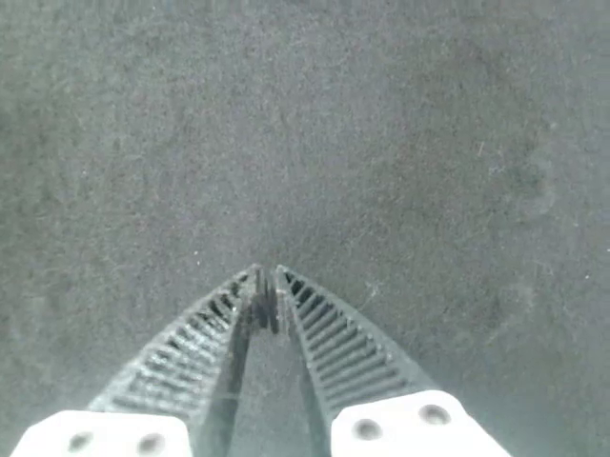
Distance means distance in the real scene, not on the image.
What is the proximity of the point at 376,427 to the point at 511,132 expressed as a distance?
123 millimetres

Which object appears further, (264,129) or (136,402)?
(264,129)

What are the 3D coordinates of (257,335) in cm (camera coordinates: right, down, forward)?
(-1.3, 3.4, 13.1)

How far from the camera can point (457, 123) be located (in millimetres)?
153

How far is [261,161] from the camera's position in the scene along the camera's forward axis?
14.1 centimetres

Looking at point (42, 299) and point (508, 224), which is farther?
point (508, 224)

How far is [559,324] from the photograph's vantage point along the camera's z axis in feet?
0.515

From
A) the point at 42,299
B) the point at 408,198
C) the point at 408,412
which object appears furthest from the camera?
the point at 408,198

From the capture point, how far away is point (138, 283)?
13.3 centimetres

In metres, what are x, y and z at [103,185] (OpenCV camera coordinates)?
(-0.060, -0.011, 0.132)

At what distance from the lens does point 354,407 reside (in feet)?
0.259

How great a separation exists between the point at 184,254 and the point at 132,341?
0.030 metres

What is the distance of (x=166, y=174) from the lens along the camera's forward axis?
13.6 centimetres

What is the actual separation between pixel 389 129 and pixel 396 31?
0.113 ft

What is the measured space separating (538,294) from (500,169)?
0.047 meters

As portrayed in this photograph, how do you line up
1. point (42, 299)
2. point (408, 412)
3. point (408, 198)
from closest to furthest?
point (408, 412)
point (42, 299)
point (408, 198)

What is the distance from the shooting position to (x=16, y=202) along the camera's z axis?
0.421 ft

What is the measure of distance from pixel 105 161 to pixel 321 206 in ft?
0.226

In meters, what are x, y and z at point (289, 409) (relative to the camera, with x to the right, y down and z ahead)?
(-0.003, 0.059, 0.136)

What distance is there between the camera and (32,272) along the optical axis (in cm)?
12.8

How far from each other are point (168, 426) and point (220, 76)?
0.105 meters

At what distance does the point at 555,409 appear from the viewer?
0.155m

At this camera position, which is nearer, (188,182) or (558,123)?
(188,182)
